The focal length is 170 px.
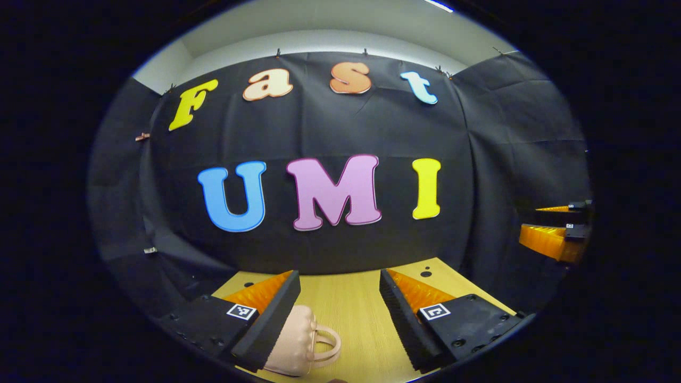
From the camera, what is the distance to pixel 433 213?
0.73 m

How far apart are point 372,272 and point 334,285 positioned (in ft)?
0.67

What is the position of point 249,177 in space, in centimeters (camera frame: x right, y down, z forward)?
(-36.9, -8.3, 62.5)

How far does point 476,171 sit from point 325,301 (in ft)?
3.55

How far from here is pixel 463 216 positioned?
770 mm

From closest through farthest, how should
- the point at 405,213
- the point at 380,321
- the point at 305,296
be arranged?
the point at 380,321
the point at 305,296
the point at 405,213

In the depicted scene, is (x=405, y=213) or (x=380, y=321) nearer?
(x=380, y=321)

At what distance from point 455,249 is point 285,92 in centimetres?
129.5

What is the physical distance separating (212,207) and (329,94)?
77.5 cm

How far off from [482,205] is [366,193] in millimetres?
731

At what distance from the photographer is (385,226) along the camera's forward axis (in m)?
0.71

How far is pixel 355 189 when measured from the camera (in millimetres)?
676

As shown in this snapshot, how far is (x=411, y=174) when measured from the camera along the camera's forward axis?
702 millimetres

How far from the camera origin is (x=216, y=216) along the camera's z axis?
2.021 ft

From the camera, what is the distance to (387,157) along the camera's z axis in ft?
2.25

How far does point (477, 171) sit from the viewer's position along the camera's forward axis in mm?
746

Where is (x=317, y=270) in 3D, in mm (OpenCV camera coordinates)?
(-102, 396, 715)

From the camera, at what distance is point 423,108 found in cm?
69.8

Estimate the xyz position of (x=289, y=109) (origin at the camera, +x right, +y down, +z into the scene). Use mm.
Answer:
(-214, -413, 620)

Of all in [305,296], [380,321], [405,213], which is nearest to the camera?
[380,321]

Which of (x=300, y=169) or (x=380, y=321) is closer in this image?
(x=380, y=321)

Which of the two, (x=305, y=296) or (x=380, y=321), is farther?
(x=305, y=296)

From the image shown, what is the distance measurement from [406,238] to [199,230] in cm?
101.7
